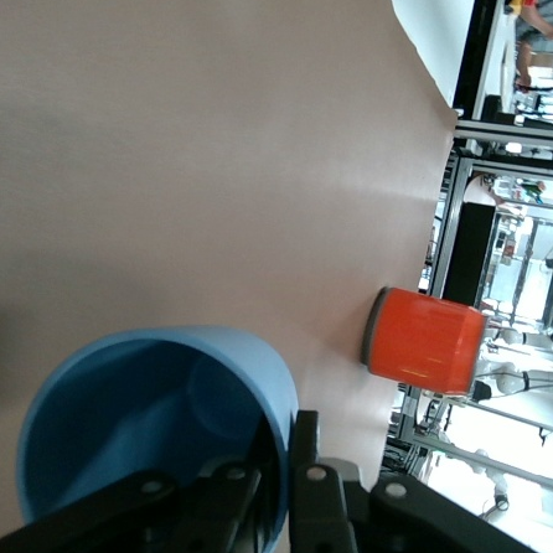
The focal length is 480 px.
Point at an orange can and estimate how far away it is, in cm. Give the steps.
Location: (423, 340)
Edge pixels: (366, 327), (477, 355)
Size in pixels = √((477 − 366)² + (355 − 327)²) = 114 px
Actual size ≈ 19.9 cm
Distance from the camera = focal length × actual size / size in pixels = 480 × 19.9 / 114 = 83.8 cm
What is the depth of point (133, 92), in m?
0.275
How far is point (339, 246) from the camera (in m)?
0.661
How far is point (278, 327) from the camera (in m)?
0.532
